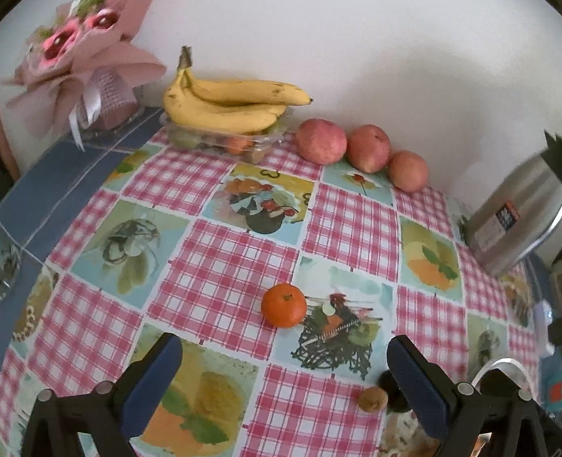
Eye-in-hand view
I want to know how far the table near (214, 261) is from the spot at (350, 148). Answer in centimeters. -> Roughly 27.3 centimeters in a straight line.
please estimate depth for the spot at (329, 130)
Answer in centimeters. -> Close to 33.8 centimeters.
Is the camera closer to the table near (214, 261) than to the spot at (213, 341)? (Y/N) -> N
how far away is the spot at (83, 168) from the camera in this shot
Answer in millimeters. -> 301 millimeters from the camera.
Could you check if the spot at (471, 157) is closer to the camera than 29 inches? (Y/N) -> Y
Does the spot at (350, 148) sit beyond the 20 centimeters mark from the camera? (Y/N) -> Y
